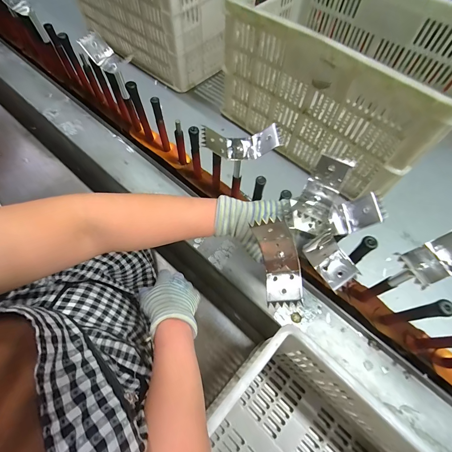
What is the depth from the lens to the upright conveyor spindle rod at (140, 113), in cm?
58.6
